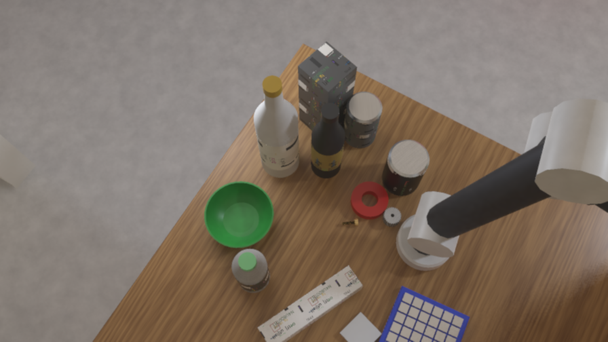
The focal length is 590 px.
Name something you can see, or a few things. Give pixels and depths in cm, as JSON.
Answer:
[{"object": "gear", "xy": [391, 217], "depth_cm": 110.7}, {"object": "can", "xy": [362, 119], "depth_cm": 107.2}, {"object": "tile", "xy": [360, 330], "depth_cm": 104.4}]

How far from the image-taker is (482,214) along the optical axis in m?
0.81

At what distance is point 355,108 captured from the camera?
3.546ft

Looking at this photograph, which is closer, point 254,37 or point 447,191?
point 447,191

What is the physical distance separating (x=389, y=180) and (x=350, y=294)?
0.23 m

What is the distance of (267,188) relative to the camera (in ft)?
3.78

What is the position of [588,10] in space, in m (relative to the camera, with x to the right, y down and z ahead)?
(1.178, -0.664, 2.430)

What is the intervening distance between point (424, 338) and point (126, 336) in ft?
1.74

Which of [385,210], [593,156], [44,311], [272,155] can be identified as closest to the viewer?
[593,156]

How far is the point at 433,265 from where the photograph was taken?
3.485ft

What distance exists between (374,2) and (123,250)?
140.7cm

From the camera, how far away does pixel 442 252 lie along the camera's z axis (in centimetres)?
97.6

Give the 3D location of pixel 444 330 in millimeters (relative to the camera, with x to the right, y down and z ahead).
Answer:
(247, 282, 1036)

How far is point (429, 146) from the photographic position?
1.19 metres

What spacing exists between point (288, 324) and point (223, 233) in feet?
0.70

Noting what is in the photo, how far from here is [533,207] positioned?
3.727 feet

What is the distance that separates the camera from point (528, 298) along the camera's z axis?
3.519 feet
